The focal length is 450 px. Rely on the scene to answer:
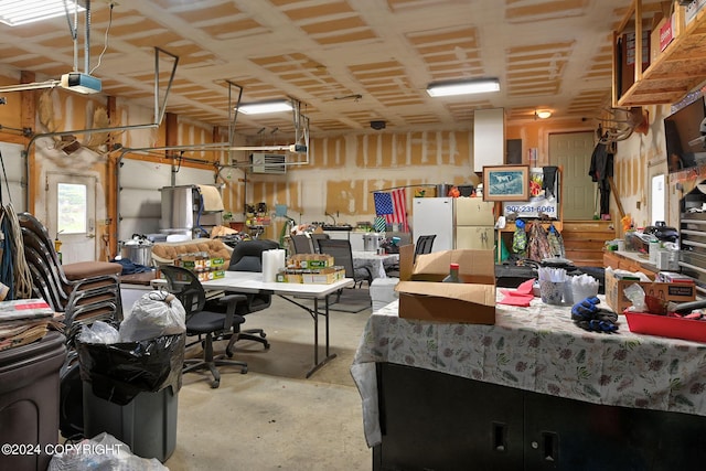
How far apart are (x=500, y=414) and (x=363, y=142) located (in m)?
8.72

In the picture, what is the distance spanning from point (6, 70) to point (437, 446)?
6.69 meters

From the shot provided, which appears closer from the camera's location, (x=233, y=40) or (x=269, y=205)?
(x=233, y=40)

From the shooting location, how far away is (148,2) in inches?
154

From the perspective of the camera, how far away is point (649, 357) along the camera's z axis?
1620 mm

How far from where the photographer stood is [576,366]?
1711mm

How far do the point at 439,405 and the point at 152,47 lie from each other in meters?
4.94

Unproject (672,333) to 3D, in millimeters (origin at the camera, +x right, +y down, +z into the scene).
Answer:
(1177, 362, 1646)

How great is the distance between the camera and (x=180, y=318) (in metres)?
2.31

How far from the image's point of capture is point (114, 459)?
6.09 ft

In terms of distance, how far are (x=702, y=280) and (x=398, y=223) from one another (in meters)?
6.57

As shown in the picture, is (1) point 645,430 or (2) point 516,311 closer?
(1) point 645,430

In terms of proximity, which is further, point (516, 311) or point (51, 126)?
point (51, 126)

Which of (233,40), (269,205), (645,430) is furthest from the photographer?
(269,205)

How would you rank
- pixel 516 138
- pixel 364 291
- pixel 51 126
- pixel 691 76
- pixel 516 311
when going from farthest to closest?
pixel 516 138 → pixel 364 291 → pixel 51 126 → pixel 691 76 → pixel 516 311

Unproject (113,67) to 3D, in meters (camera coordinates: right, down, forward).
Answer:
(-3.05, -2.13, 5.68)

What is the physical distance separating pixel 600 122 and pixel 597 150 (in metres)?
0.61

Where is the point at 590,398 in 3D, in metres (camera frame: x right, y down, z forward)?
(0.90, 0.62, 1.69)

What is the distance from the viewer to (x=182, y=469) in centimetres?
229

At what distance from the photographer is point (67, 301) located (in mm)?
2883

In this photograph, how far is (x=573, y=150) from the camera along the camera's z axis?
8828mm

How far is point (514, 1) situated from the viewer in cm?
397

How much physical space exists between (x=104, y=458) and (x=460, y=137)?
8.74 meters
